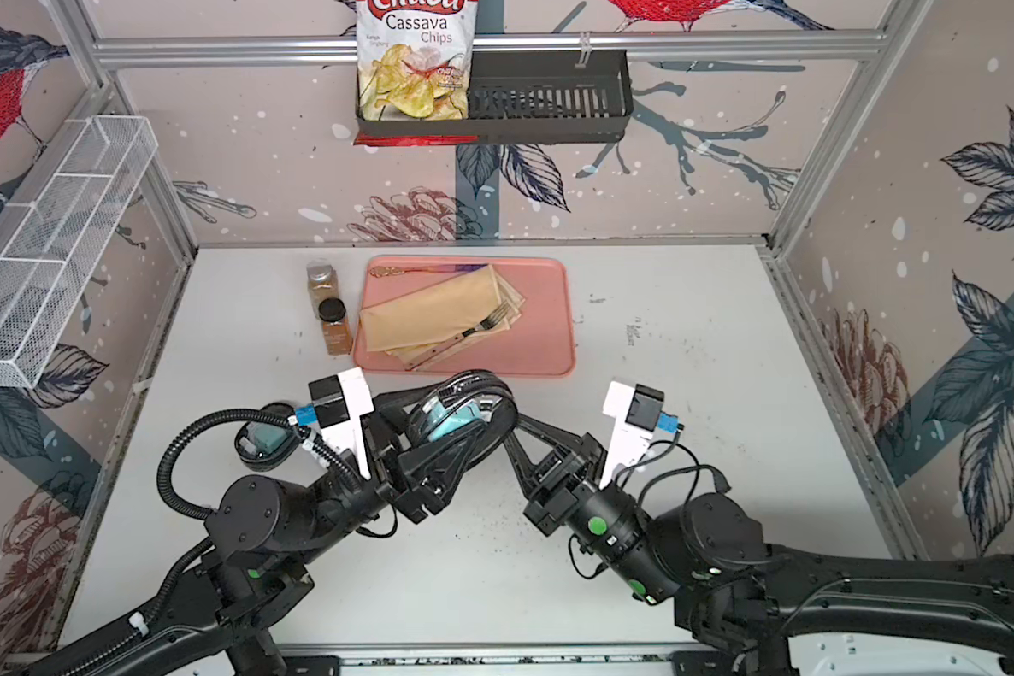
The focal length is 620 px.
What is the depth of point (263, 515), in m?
0.481
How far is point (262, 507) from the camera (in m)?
0.485
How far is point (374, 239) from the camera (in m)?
1.271
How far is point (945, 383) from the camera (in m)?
0.867
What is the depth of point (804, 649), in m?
0.628
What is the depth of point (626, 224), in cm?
124.1
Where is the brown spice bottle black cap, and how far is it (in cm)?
(336, 327), 101.0 cm
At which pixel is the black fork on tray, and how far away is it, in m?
(494, 317), 1.096 m
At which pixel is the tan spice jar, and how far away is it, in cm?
(323, 284), 105.6 cm
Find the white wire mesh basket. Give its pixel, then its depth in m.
(58, 238), 0.814 m
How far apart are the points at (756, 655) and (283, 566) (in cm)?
51.6
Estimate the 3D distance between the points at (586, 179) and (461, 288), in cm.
31.7
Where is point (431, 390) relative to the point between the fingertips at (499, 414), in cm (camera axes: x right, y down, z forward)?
-6.3, -2.0, 0.8
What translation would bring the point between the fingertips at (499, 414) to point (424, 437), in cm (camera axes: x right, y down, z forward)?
-6.8, 1.2, -4.3
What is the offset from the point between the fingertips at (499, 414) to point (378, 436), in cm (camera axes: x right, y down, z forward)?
-10.9, 1.6, -2.2
